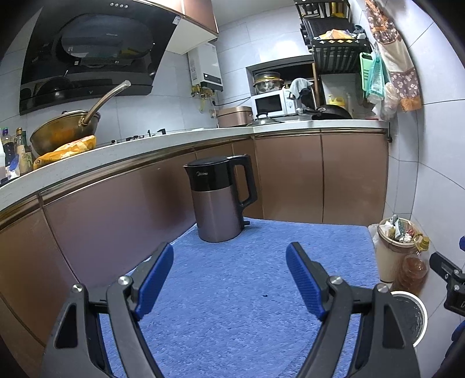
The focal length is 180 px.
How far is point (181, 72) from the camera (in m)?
1.252
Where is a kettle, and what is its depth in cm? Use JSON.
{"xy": [218, 209], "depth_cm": 51.3}
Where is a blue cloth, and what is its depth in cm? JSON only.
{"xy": [230, 314], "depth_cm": 27.6}
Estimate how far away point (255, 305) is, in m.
0.288
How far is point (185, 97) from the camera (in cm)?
134.1
